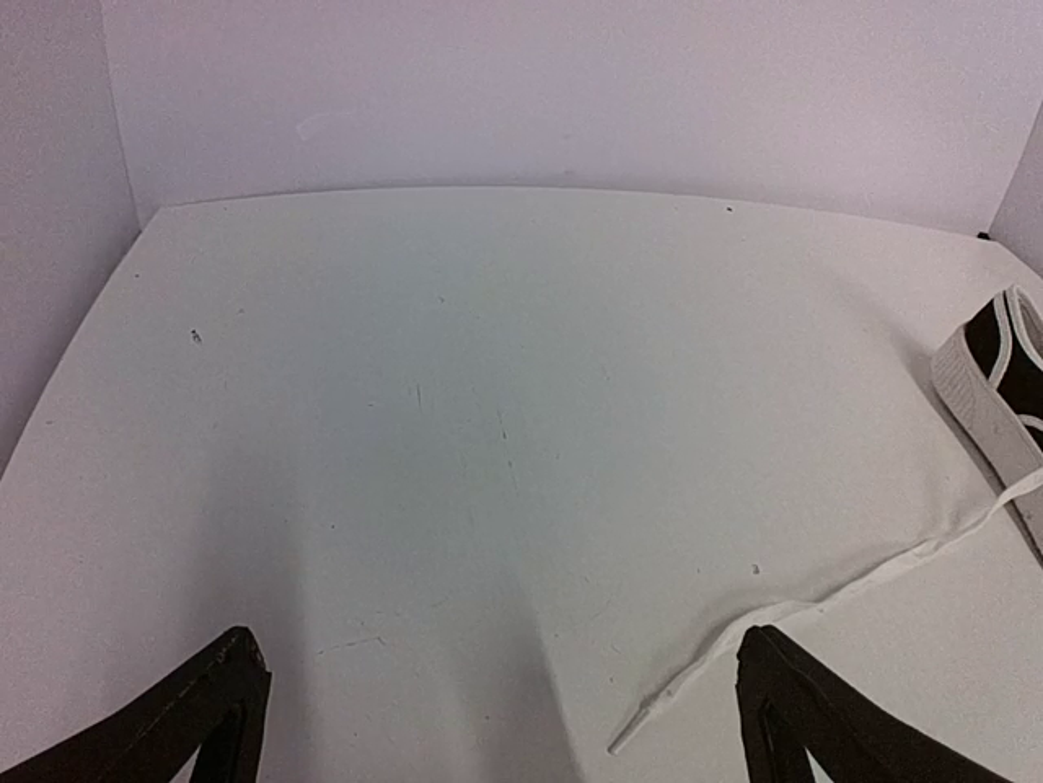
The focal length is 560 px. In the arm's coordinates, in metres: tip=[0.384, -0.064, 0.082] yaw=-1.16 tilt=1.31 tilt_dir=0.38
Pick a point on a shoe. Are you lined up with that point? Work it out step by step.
Shoe: at (986, 371)
Going straight down, the gripper lands at: (480, 755)
Gap right in the picture ≈ 0.304 m
Gap up in the picture ≈ 0.163 m
Picture right, in the arm's axes = (cos(yaw), sin(yaw)) = (cos(-1.16), sin(-1.16)) = (0.399, -0.917)
Picture up, in the arm's axes = (-sin(yaw), cos(yaw)) = (0.917, 0.399)
Move = gap right * picture right + gap up * picture up = 0.304 * (0.399, -0.917) + 0.163 * (0.917, 0.399) = (0.271, -0.214) m
New position = tip + move = (0.384, -0.064) + (0.271, -0.214) = (0.655, -0.278) m
Length of the move = sqrt(0.271^2 + (-0.214)^2) = 0.345 m
Lined up (within 0.02 m)? 0.345 >= 0.02, so no
